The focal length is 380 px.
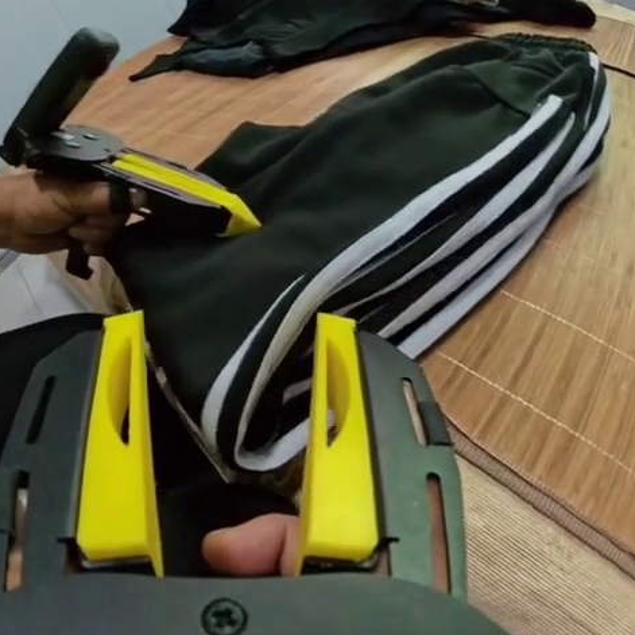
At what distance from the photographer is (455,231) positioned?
0.208 meters

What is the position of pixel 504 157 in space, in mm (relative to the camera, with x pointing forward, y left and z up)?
(227, -128, 105)

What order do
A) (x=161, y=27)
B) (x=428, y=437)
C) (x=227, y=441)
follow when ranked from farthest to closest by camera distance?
1. (x=161, y=27)
2. (x=227, y=441)
3. (x=428, y=437)

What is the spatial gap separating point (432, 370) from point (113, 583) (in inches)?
7.58

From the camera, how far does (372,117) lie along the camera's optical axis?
11.94 inches

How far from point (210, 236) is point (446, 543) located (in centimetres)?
25.7

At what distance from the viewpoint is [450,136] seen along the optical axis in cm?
29.1

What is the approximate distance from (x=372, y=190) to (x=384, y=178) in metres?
0.016

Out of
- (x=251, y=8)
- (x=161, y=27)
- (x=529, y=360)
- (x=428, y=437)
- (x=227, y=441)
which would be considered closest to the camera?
(x=428, y=437)

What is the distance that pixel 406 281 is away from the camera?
20.4cm

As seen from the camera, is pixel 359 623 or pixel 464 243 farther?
pixel 464 243

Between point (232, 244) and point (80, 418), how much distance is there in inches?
8.22

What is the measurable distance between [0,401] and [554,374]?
40.9cm

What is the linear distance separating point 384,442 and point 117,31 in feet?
6.845

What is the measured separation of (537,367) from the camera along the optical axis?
199 mm

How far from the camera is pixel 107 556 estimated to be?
5.0cm

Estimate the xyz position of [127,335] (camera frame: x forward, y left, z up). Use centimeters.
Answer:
(9.5, 5.2, -0.5)

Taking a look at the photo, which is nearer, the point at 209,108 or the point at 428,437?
the point at 428,437

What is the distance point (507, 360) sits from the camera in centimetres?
20.5

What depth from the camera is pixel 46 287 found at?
1230mm

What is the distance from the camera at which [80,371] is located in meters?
0.080

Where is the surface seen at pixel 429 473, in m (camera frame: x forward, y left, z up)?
(0.076, -0.025, -0.033)

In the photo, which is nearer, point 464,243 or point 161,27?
point 464,243
